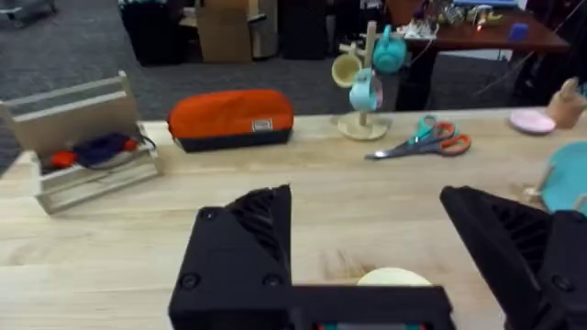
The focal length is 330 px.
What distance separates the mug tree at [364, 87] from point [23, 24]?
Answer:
535cm
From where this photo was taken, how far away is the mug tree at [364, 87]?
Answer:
59cm
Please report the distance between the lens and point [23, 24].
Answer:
424cm
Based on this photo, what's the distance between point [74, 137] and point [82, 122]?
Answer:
4cm
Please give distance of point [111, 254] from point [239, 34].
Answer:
290cm
